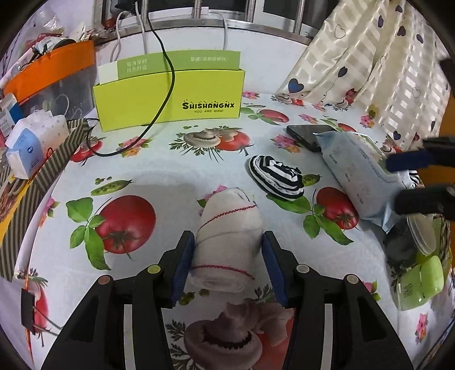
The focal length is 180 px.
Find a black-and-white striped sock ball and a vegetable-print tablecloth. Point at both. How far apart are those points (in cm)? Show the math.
Black-and-white striped sock ball: at (277, 179), depth: about 17.5 cm
Vegetable-print tablecloth: at (159, 182), depth: about 18.6 cm
Gap across the image: about 12.8 cm
Depth gap = 18.6 - 17.5 = 1.1 cm
Distance = sqrt(gap across the image^2 + depth gap^2) = sqrt(12.8^2 + 1.1^2) = 12.8 cm
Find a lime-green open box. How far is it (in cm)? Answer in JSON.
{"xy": [137, 98], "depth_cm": 23.7}
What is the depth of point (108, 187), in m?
0.17
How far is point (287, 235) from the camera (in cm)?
15.6
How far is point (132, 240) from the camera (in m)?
0.14
